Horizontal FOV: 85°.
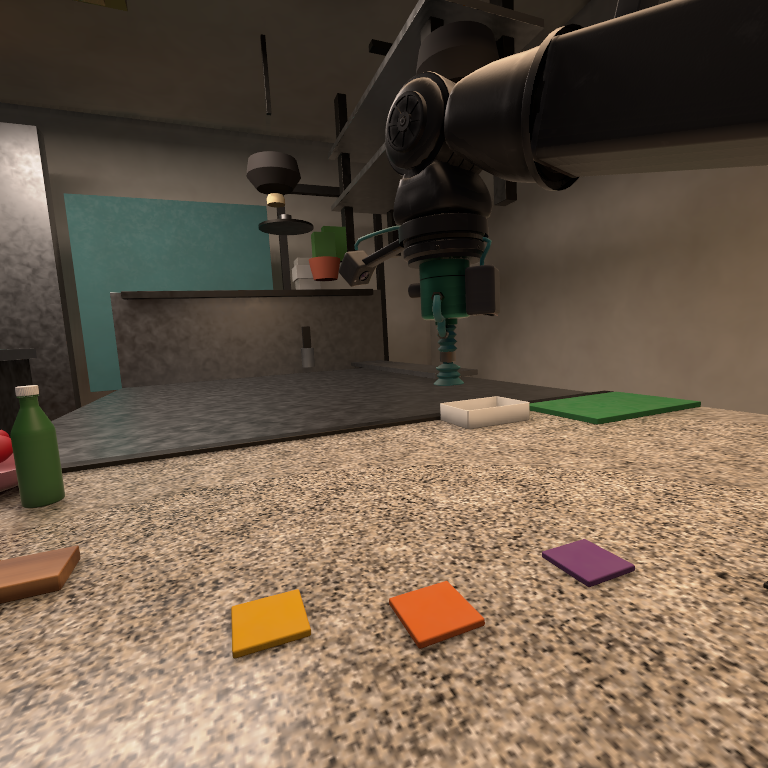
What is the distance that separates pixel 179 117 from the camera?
423.1 cm

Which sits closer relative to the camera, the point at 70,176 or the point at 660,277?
the point at 660,277

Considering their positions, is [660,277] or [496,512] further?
[660,277]

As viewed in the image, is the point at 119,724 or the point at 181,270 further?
the point at 181,270

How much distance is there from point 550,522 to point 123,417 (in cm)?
172.1

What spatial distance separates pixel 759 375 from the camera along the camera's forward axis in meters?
2.27

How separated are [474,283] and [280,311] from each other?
10.688ft

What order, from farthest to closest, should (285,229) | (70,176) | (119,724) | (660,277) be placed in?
(70,176) → (285,229) → (660,277) → (119,724)

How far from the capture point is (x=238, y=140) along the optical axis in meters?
4.58

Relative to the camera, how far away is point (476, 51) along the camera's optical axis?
164.3cm

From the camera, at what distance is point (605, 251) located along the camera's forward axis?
3.07 m

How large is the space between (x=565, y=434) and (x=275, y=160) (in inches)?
98.79

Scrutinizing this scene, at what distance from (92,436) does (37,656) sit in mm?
1170

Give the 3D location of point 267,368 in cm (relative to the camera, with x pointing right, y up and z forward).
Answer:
(-94.8, 12.6, 339.7)

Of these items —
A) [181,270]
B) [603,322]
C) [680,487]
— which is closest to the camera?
[680,487]

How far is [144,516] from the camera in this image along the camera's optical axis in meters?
0.69

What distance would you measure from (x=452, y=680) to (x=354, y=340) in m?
3.39

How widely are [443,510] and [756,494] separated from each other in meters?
0.49

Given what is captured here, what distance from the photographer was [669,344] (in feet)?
8.87

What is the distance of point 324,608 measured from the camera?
0.43 metres

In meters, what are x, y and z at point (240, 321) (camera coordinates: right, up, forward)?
(-1.131, 0.492, 3.288)

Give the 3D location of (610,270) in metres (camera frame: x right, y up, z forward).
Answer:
(1.655, 0.829, 3.049)

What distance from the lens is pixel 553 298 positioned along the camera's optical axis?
3.58m
